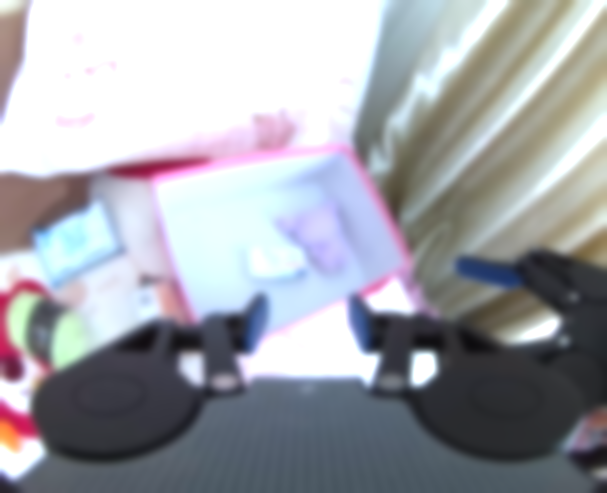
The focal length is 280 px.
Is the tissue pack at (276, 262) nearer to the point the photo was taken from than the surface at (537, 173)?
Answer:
Yes
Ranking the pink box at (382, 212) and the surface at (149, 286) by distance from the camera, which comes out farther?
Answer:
The pink box at (382, 212)
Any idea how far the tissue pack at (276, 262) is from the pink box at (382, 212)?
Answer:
~166 millimeters
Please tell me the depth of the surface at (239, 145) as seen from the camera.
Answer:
~435 millimeters
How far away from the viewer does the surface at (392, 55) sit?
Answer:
~757 millimeters
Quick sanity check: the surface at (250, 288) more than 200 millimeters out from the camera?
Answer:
Yes
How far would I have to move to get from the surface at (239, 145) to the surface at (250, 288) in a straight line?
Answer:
~228 millimeters
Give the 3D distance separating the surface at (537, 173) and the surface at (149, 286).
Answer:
~756 millimeters
